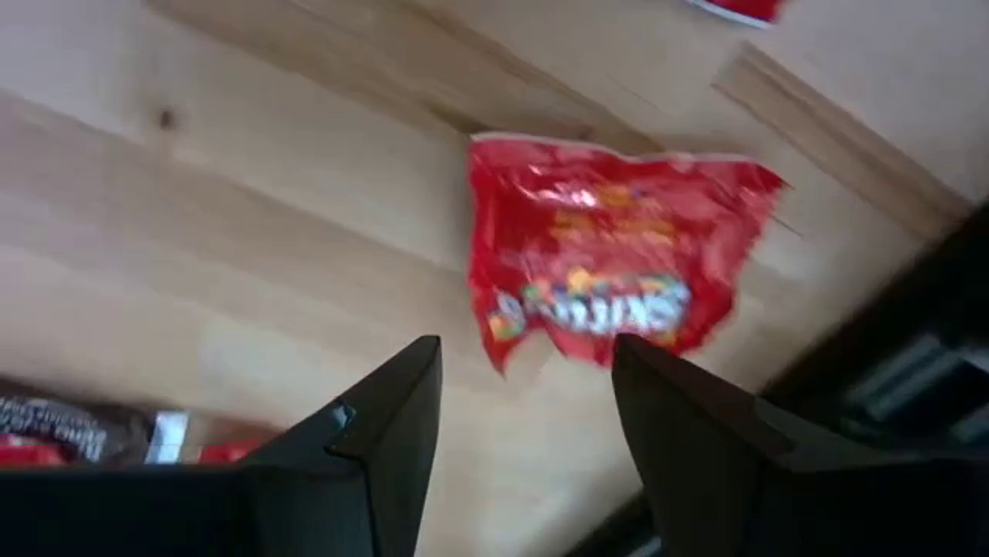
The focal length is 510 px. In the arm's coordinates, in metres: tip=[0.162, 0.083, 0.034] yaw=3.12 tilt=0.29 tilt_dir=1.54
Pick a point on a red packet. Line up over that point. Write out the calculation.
Red packet: pixel (615, 234)
Going straight down, the gripper lands at: (533, 275)
Error right in the picture ≈ 0.021 m
Error up in the picture ≈ 0.011 m
Picture right, in the arm's axes = (cos(yaw), sin(yaw)) = (cos(3.12), sin(3.12)) = (-1.000, 0.022)
Picture up, in the arm's axes = (-sin(yaw), cos(yaw)) = (-0.022, -1.000)
Move = error right × picture right + error up × picture up = 0.021 × (-1.000, 0.022) + 0.011 × (-0.022, -1.000) = (-0.021, -0.011) m
Goal = tip + move = (0.162, 0.083) + (-0.021, -0.011) = (0.141, 0.072) m
Distance to move = √((-0.021)² + (-0.011)²) = 0.024 m
Lined up before the move (within 0.02 m)? 0.024 ≥ 0.02, so no
